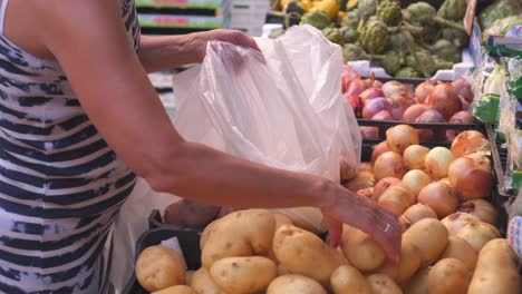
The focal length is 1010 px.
The crumpled plastic bag located at column 273, row 106 is approximately 0.30 m in width.
The potato located at column 238, row 236 is approximately 0.06 m in width.
The onion located at column 471, row 178 is approximately 0.08 m in width.
The red onion located at column 444, row 99 is approximately 0.07 m in width.
The artichoke located at column 374, row 37 is approximately 0.09 m in width.
The camera sees the artichoke located at column 374, row 37 at a depth of 2.59 m.
Of the onion located at column 471, row 178 and the potato located at column 238, row 236, the shallower in depth is the potato.
